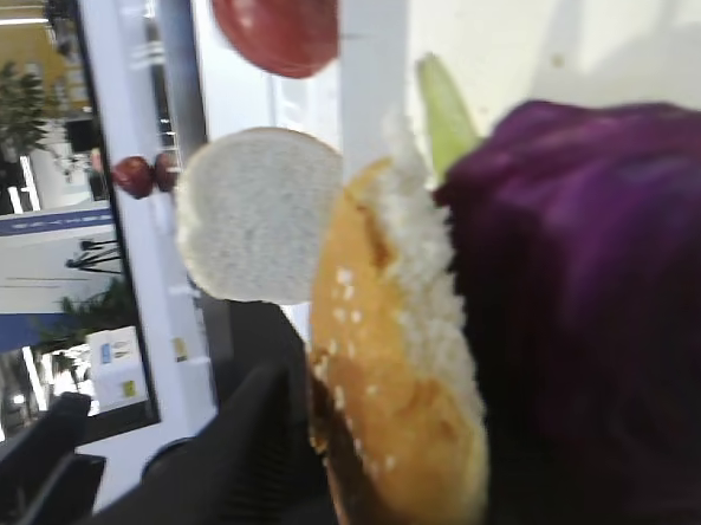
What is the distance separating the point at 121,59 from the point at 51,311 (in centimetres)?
335.3

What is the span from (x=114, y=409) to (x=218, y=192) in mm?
1676

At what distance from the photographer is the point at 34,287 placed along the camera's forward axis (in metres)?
4.059

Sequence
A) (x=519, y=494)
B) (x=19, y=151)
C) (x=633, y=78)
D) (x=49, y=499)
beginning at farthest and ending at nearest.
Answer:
(x=19, y=151)
(x=49, y=499)
(x=633, y=78)
(x=519, y=494)

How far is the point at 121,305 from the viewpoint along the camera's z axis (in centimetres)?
410.5

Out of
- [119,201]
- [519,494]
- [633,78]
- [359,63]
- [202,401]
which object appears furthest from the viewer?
[202,401]

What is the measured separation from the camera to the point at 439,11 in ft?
0.630

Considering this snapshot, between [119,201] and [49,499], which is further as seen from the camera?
[119,201]

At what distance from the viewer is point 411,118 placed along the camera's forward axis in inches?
8.58

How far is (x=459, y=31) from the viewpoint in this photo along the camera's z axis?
0.604 ft

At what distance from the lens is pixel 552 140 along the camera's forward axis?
4.04 inches

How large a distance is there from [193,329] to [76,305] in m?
3.001

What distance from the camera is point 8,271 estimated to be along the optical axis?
13.255 ft

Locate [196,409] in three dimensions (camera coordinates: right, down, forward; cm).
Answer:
(-42.3, 40.6, 161.7)

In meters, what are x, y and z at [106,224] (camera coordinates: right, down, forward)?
(-1.694, -0.269, 4.065)

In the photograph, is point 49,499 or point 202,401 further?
point 202,401

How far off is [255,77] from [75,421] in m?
0.271

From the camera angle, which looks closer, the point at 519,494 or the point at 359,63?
the point at 519,494

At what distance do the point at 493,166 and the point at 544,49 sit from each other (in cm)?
5.8

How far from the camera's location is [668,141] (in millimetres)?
92

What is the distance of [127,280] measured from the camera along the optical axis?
1.467 meters

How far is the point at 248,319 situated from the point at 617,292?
69.2 cm

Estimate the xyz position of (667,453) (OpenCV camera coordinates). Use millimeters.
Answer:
(53, 32, 98)
